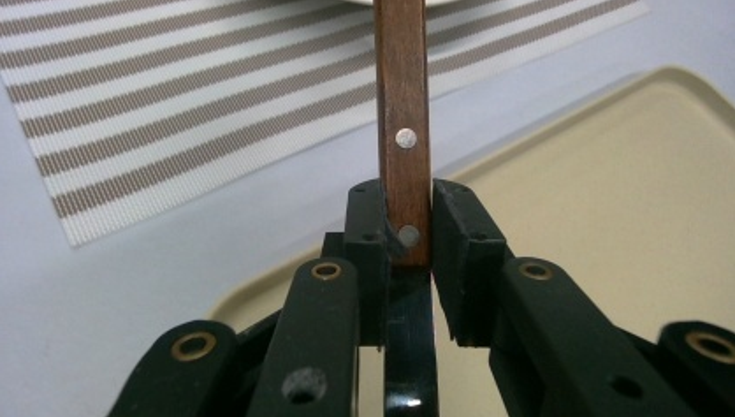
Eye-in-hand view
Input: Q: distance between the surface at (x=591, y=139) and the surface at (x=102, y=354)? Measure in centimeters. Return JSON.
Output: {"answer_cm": 28.2}
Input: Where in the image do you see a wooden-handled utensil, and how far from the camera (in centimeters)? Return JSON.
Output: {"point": [403, 129], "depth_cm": 10.4}
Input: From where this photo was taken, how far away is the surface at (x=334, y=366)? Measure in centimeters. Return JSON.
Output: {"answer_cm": 5.2}
